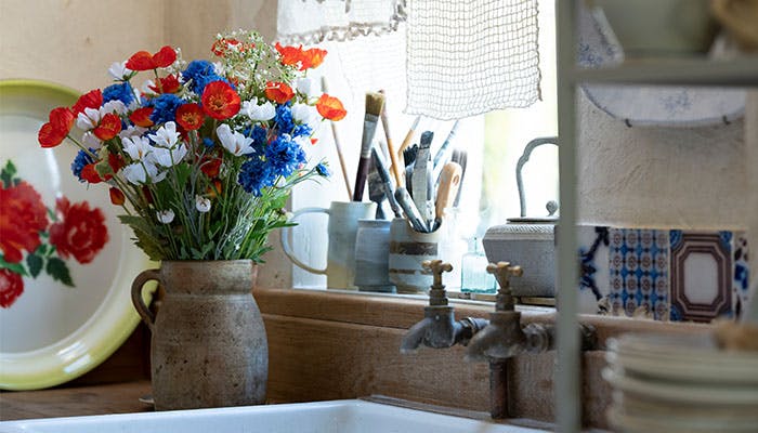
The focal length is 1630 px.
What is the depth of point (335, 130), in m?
2.726
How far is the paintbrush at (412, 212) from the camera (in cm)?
246.9
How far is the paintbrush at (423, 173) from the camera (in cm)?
249.3
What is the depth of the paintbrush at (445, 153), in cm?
258.1
